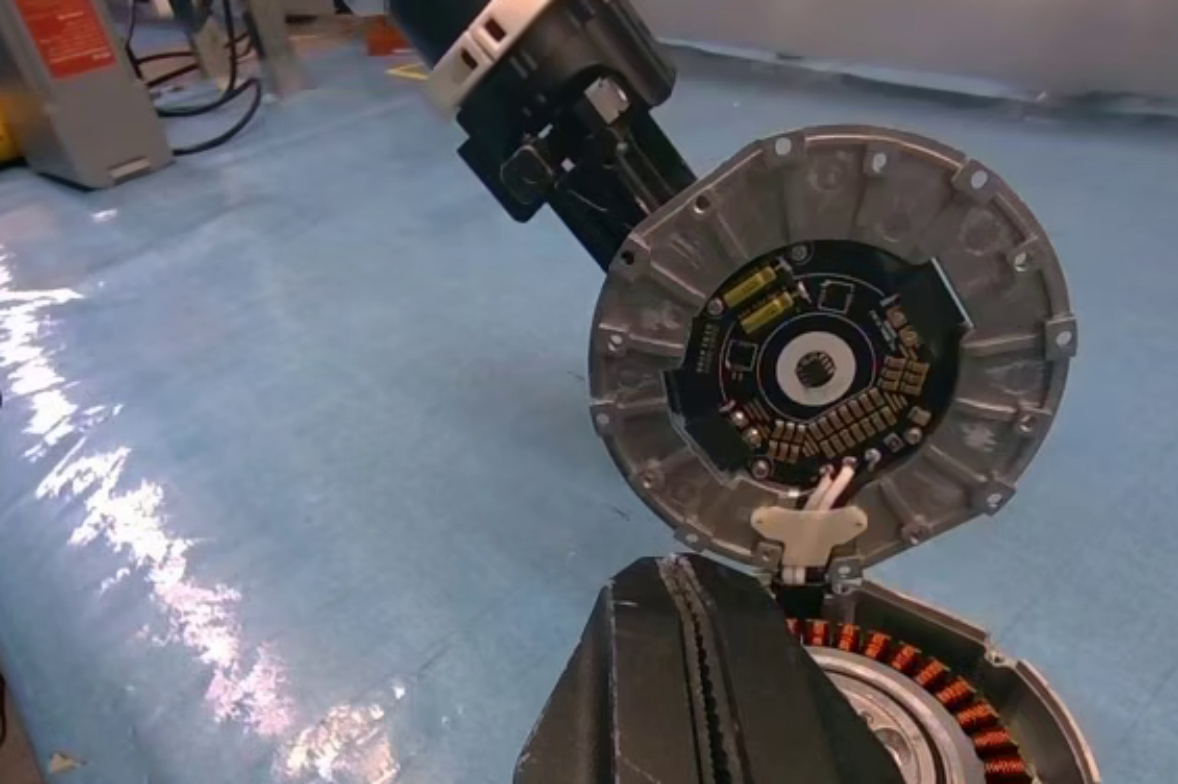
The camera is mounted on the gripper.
The camera is separated from the lid seen at (845, 303) by 6.5 in.
The lid seen at (845, 303) is roughly 3.7 in across.
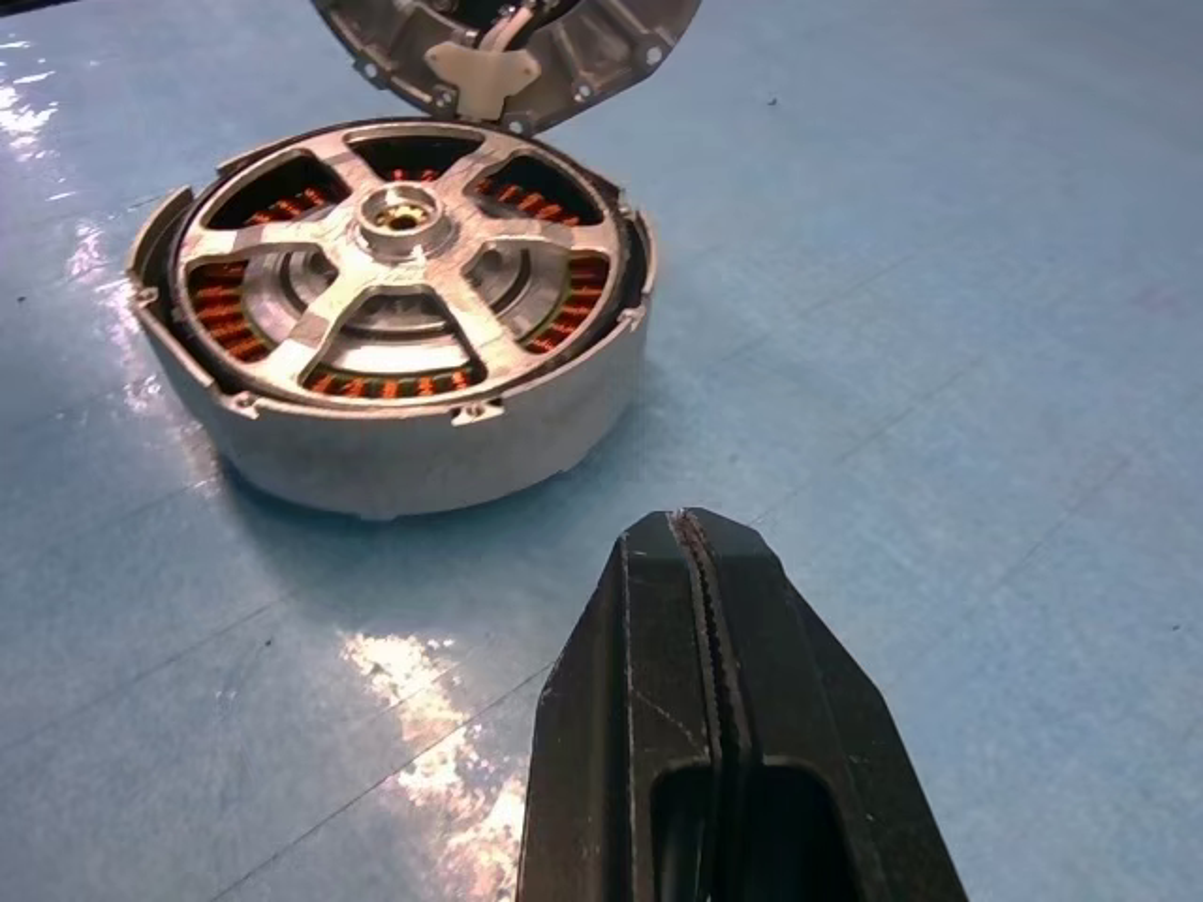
The camera is separated from the lid seen at (519, 64) by 6.4 in.
The round silver-grey motor housing seen at (395, 311) is roughly 3.5 in across.
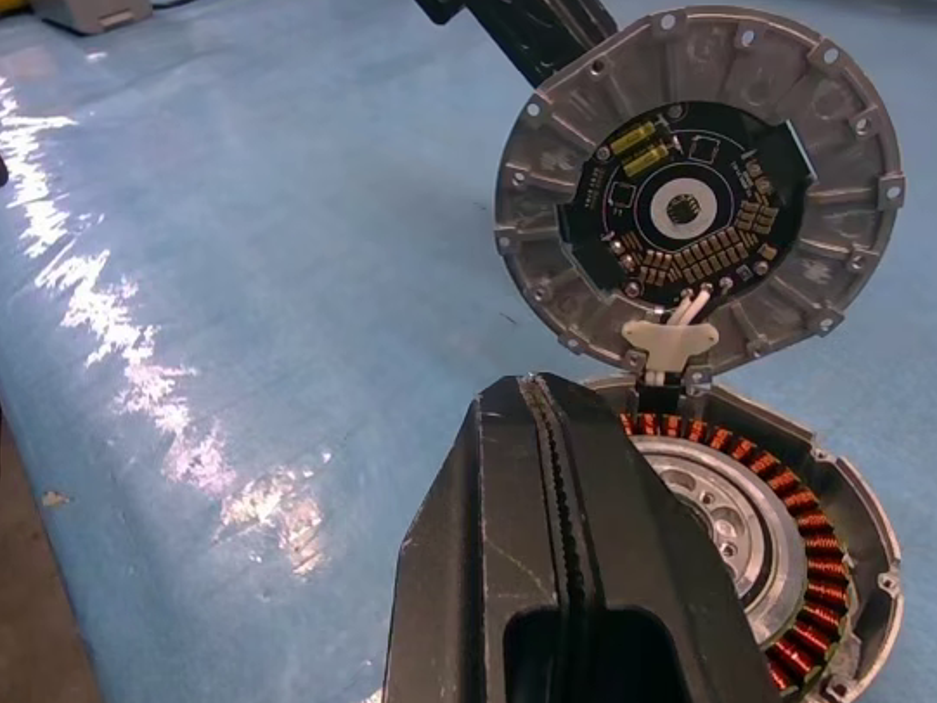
The camera is separated from the lid seen at (702, 182) by 6.7 in.
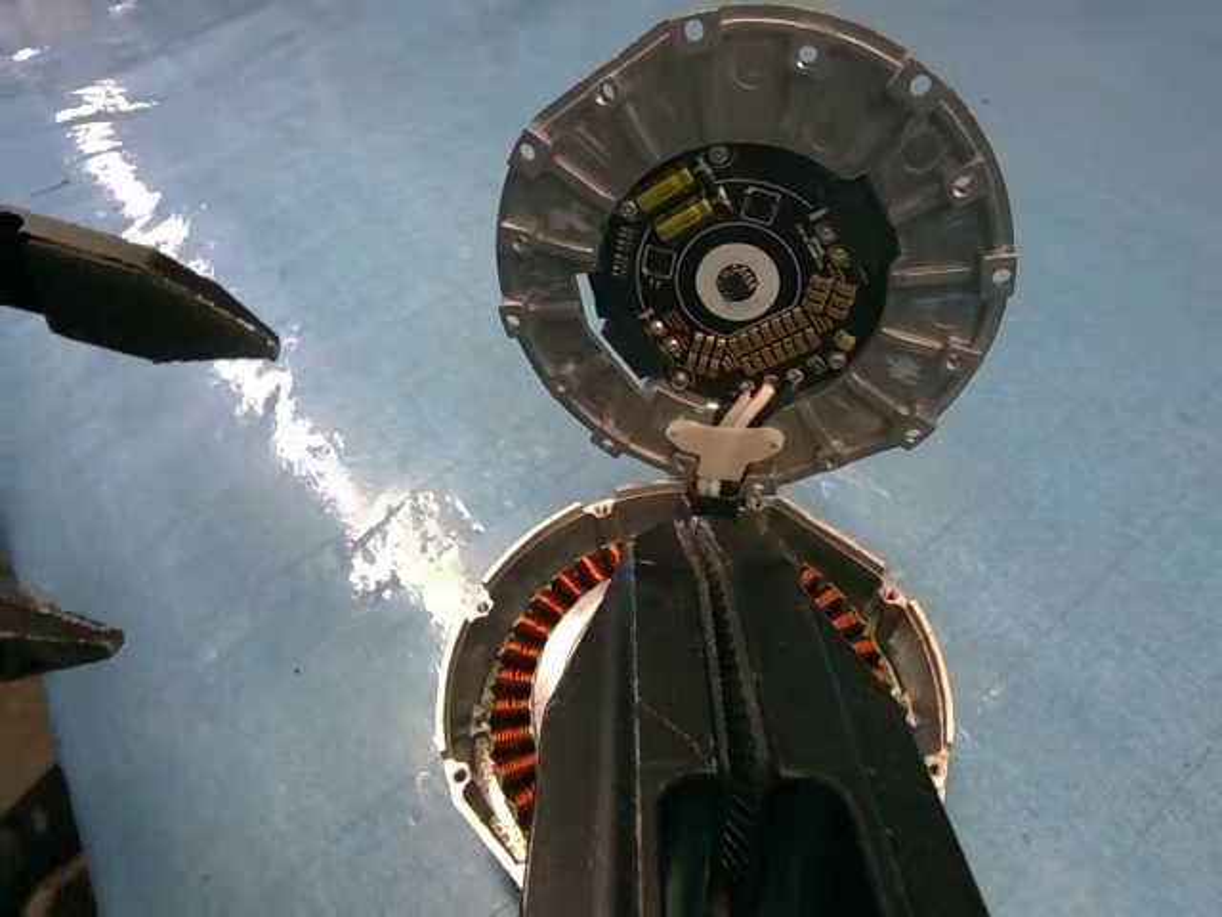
The camera is separated from the lid seen at (757, 262) by 5.6 in.
